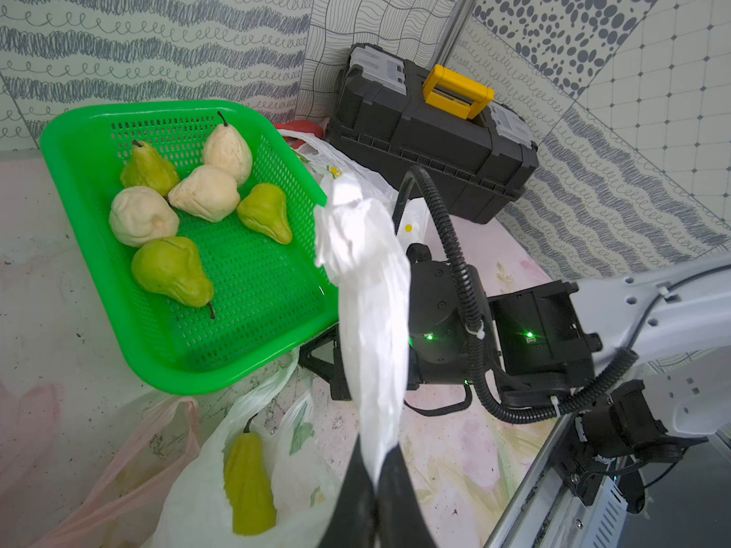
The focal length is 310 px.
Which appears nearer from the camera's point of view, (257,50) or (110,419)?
(110,419)

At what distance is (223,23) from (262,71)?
0.311ft

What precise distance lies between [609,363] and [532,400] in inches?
2.32

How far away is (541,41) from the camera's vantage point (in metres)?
0.616

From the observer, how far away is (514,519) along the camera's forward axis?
389 mm

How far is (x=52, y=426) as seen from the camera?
30.1cm

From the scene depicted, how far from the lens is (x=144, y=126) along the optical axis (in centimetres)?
41.9

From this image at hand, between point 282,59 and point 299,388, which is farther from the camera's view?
point 282,59

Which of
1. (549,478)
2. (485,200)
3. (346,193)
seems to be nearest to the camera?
(346,193)

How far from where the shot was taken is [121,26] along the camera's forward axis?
0.409m

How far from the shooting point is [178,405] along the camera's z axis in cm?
33.9

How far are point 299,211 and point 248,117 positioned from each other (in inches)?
6.32

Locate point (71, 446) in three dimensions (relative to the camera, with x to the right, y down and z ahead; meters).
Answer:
(-0.270, 0.149, 0.298)

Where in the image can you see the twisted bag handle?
(367, 303)

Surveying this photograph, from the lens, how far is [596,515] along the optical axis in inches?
16.58

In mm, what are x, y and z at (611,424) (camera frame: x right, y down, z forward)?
(342, 195, 419)

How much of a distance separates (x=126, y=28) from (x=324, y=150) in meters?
0.300

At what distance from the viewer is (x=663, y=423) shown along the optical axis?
1.128 feet
